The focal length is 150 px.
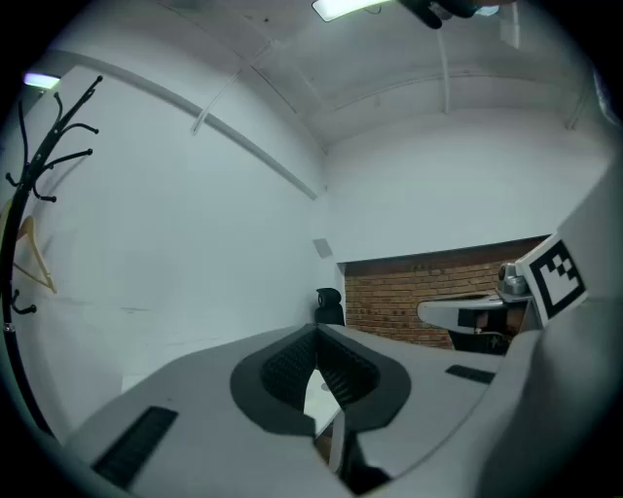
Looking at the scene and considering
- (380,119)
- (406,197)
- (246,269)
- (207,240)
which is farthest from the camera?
(380,119)

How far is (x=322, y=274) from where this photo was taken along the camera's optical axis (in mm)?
1533

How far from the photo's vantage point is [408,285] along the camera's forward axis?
4.017ft

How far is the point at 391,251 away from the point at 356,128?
172.4 centimetres

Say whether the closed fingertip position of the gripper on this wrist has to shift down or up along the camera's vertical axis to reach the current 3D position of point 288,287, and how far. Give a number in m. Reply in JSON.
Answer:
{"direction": "down", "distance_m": 0.246}

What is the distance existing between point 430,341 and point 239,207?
1906 millimetres

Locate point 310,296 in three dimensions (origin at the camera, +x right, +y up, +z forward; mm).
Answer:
(-27, -436, 1340)

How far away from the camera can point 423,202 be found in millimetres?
1155

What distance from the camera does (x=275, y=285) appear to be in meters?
1.033

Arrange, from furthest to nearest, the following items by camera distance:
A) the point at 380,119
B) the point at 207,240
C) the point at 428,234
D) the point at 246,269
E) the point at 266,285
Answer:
the point at 380,119
the point at 428,234
the point at 266,285
the point at 246,269
the point at 207,240

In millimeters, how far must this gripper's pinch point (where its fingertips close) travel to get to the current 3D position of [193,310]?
773

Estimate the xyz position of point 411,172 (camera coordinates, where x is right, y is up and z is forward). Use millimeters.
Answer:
(1016, 800, 1255)

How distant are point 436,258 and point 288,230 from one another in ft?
4.518

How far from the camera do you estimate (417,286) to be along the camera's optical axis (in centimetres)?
117.9

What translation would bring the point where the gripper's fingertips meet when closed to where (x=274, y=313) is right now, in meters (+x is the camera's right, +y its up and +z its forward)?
(-0.276, -0.401, 0.866)

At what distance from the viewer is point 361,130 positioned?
1.658 m

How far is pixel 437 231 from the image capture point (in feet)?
3.478

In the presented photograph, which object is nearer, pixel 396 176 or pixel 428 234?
pixel 428 234

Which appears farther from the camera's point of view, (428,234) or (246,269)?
(428,234)

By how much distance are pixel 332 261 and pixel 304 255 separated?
1.105 ft

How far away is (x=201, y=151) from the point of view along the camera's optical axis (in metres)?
0.666

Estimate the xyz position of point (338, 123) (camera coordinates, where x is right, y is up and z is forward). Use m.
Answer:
(0.334, 1.678, 1.575)

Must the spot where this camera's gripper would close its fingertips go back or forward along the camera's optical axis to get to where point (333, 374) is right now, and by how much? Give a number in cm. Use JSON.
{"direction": "back", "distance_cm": 2.9}

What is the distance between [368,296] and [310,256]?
723 millimetres

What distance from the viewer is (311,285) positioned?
1374 millimetres

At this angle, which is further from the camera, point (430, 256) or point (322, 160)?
point (322, 160)

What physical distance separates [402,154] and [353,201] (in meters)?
0.809
